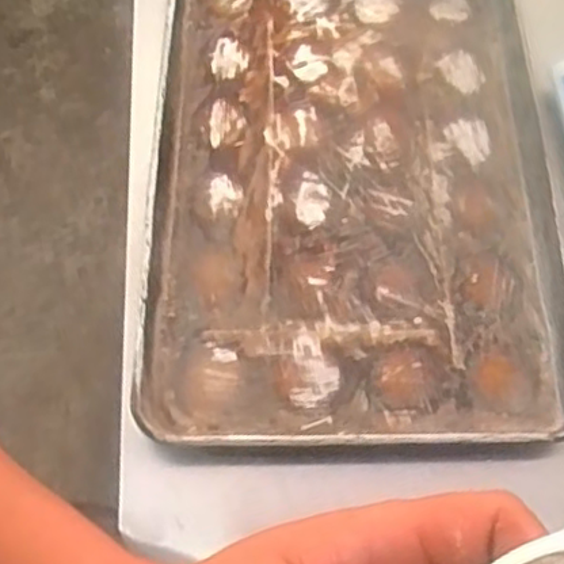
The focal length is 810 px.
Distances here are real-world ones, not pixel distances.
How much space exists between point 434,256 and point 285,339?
0.175 metres

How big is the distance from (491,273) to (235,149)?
303 mm

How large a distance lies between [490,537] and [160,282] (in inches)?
22.98

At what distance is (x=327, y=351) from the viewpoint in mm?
781

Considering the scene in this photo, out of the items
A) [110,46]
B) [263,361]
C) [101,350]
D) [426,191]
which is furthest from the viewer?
[110,46]

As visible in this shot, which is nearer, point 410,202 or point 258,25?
point 410,202

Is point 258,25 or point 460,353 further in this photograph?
point 258,25

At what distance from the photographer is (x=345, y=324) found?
793 millimetres

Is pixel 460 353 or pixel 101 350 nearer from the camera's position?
pixel 460 353

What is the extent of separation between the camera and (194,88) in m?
0.907

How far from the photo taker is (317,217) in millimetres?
841

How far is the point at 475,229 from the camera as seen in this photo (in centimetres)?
84.1

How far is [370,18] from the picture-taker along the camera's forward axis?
0.958 metres

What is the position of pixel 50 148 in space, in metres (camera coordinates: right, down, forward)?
(-0.510, -0.302, 1.830)

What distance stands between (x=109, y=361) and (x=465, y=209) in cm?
94.7

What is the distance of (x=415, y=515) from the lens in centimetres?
25.9

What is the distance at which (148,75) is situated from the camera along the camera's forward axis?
34.18 inches

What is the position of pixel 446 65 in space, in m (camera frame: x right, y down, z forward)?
(0.196, -0.258, 0.930)

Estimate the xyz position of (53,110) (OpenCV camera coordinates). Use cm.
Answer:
(-53.4, -40.9, 192.8)

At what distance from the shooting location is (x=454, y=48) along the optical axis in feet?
3.083

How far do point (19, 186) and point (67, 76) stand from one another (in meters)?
0.341

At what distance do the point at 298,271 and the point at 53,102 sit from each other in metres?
1.310

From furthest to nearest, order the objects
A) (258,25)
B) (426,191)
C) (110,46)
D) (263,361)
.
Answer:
(110,46) → (258,25) → (426,191) → (263,361)
